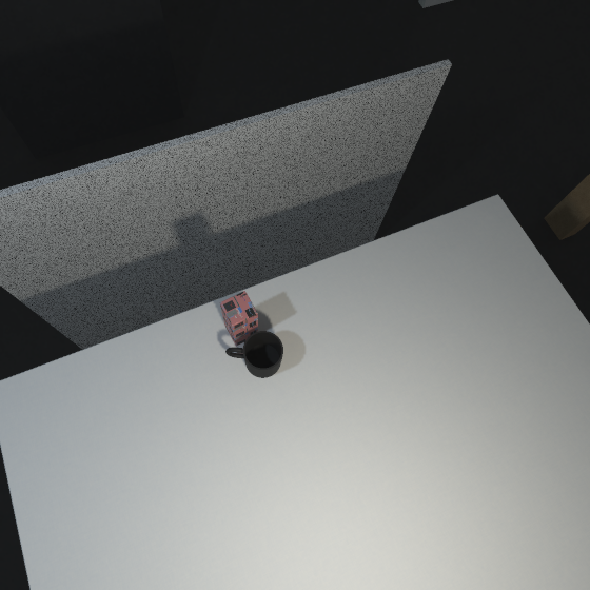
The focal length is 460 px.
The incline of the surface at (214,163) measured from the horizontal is 90 deg.
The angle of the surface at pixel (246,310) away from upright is 89 deg.
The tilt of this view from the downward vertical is 23 deg.
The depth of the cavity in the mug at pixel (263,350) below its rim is 3 inches.
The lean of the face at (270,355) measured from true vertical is 89 deg.
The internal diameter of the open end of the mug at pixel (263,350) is 3 inches.
